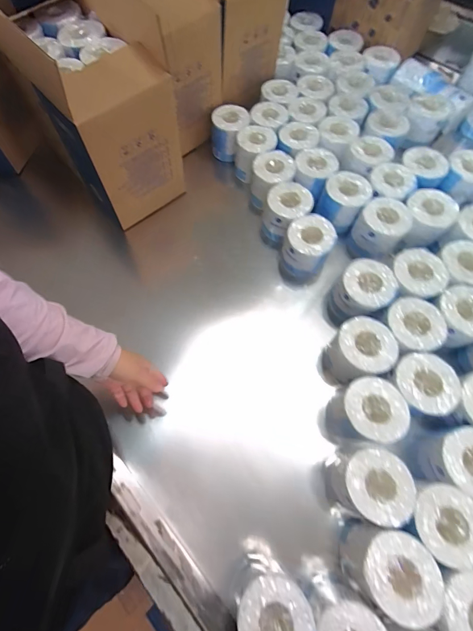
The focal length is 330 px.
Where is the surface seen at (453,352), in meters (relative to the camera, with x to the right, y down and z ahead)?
(0.422, 0.062, 0.744)

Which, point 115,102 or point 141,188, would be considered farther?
point 141,188

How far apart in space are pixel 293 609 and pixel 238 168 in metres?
0.865

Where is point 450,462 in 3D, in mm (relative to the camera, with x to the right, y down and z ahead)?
(318, 214, 592)

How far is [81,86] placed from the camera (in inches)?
20.34

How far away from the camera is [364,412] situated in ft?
1.976

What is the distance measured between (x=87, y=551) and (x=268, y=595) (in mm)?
270

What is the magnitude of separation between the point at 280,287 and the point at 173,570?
56.1 cm

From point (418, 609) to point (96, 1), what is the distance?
110.3 centimetres

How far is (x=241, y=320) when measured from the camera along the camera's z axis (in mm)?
869

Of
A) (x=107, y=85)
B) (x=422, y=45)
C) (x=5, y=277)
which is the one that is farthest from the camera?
(x=422, y=45)

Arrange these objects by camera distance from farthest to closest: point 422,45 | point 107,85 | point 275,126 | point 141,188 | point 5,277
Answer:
point 422,45
point 275,126
point 141,188
point 107,85
point 5,277

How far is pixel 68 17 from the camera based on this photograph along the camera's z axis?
58.8 centimetres

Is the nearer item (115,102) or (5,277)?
(5,277)

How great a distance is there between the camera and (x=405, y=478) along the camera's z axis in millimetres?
569

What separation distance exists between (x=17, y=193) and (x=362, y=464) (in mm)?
1191

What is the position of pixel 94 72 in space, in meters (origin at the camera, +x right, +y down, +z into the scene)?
(-0.257, -0.440, 0.525)

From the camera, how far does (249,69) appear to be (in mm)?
853

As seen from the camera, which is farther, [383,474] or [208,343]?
[208,343]

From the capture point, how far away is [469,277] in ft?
2.305

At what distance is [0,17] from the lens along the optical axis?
448 mm

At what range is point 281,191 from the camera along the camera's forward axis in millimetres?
758

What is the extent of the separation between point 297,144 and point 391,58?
0.472 meters
